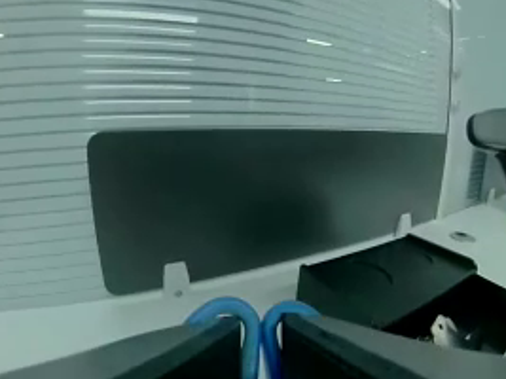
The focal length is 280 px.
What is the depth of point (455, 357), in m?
0.06
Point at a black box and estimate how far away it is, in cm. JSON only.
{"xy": [402, 283], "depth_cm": 34.4}
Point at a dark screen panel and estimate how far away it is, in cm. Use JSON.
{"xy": [253, 194], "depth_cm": 44.7}
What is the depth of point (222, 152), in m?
0.41
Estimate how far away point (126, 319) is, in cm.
35.9
